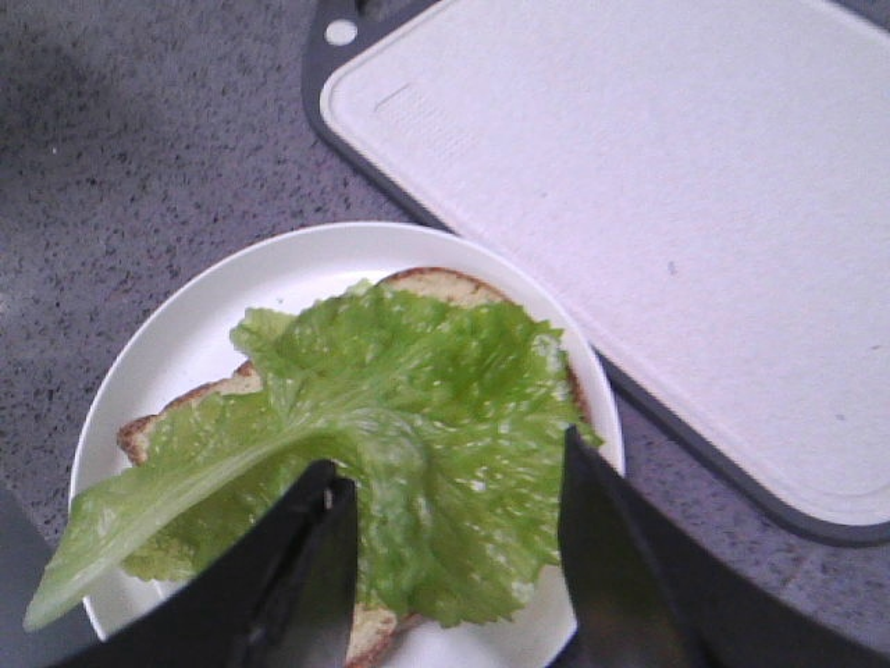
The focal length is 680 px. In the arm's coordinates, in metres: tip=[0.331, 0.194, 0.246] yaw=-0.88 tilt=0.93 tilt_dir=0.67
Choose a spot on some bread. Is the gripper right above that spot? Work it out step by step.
Bread: pixel (378, 626)
Spot straight below the gripper: (454, 597)
Gap right in the picture ≈ -0.022 m
Gap up in the picture ≈ -0.004 m
Picture right, in the arm's axes = (cos(yaw), sin(yaw)) = (cos(-0.88), sin(-0.88)) = (0.637, -0.771)
Picture up, in the arm's axes = (-sin(yaw), cos(yaw)) = (0.771, 0.637)
Move = gap right * picture right + gap up * picture up = -0.022 * (0.637, -0.771) + (-0.004) * (0.771, 0.637) = (-0.017, 0.014) m
Target = tip + move = (0.331, 0.194) + (-0.017, 0.014) = (0.314, 0.208) m
Distance to move = sqrt((-0.017)^2 + 0.014^2) = 0.022 m
Lined up (within 0.02 m)? 0.022 >= 0.02, so no
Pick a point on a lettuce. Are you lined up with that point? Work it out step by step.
Lettuce: pixel (437, 402)
Spot straight below the gripper: (454, 597)
Gap right in the picture ≈ -0.004 m
Gap up in the picture ≈ 0.059 m
Picture right, in the arm's axes = (cos(yaw), sin(yaw)) = (cos(-0.88), sin(-0.88)) = (0.637, -0.771)
Picture up, in the arm's axes = (-sin(yaw), cos(yaw)) = (0.771, 0.637)
Move = gap right * picture right + gap up * picture up = -0.004 * (0.637, -0.771) + 0.059 * (0.771, 0.637) = (0.043, 0.041) m
Target = tip + move = (0.331, 0.194) + (0.043, 0.041) = (0.374, 0.235) m
Distance to move = sqrt(0.043^2 + 0.041^2) = 0.059 m
Lined up (within 0.02 m)? 0.059 >= 0.02, so no
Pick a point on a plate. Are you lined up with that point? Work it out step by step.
Plate: pixel (181, 348)
Spot straight below the gripper: (454, 597)
Gap right in the picture ≈ -0.102 m
Gap up in the picture ≈ 0.098 m
Picture right, in the arm's axes = (cos(yaw), sin(yaw)) = (cos(-0.88), sin(-0.88)) = (0.637, -0.771)
Picture up, in the arm's axes = (-sin(yaw), cos(yaw)) = (0.771, 0.637)
Move = gap right * picture right + gap up * picture up = -0.102 * (0.637, -0.771) + 0.098 * (0.771, 0.637) = (0.011, 0.141) m
Target = tip + move = (0.331, 0.194) + (0.011, 0.141) = (0.342, 0.335) m
Distance to move = sqrt(0.011^2 + 0.141^2) = 0.141 m
Lined up (within 0.02 m)? 0.141 >= 0.02, so no
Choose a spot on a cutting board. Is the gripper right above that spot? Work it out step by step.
Cutting board: pixel (677, 160)
Spot straight below the gripper: (454, 597)
Gap right in the picture ≈ 0.107 m
Gap up in the picture ≈ 0.194 m
Picture right, in the arm's axes = (cos(yaw), sin(yaw)) = (cos(-0.88), sin(-0.88)) = (0.637, -0.771)
Picture up, in the arm's axes = (-sin(yaw), cos(yaw)) = (0.771, 0.637)
Move = gap right * picture right + gap up * picture up = 0.107 * (0.637, -0.771) + 0.194 * (0.771, 0.637) = (0.218, 0.041) m
Target = tip + move = (0.331, 0.194) + (0.218, 0.041) = (0.549, 0.235) m
Distance to move = sqrt(0.218^2 + 0.041^2) = 0.222 m
Lined up (within 0.02 m)? 0.222 >= 0.02, so no
